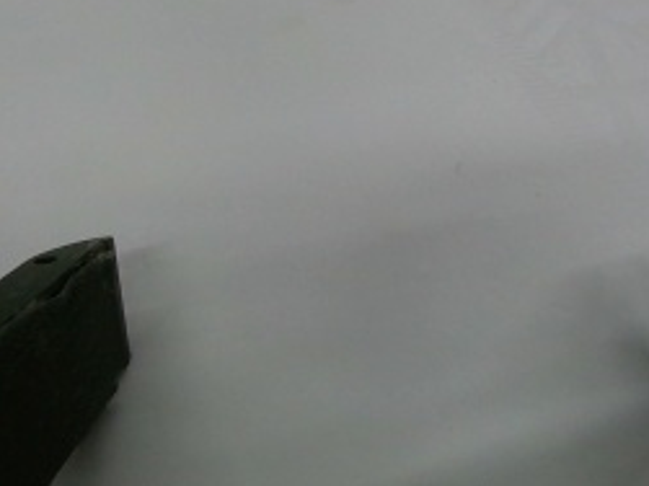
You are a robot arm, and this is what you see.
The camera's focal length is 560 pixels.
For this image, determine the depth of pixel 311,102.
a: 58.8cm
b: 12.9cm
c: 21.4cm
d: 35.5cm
b

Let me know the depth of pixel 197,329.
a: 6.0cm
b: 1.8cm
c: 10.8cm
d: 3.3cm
c

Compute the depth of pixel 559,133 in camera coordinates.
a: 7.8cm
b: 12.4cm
b

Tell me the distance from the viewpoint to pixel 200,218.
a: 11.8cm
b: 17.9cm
a

